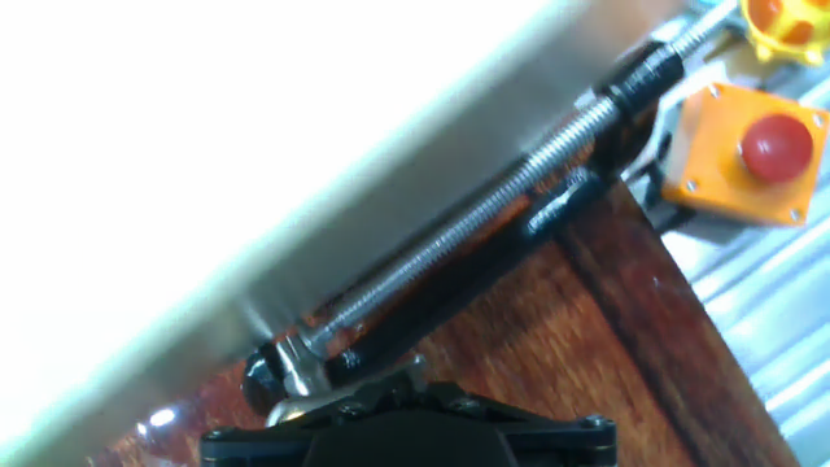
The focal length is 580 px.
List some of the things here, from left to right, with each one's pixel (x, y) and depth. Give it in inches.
- black metal bar: [450, 288]; 14.7 in
- metal threaded rod: [602, 113]; 11.7 in
- orange emergency stop button: [776, 149]; 13.2 in

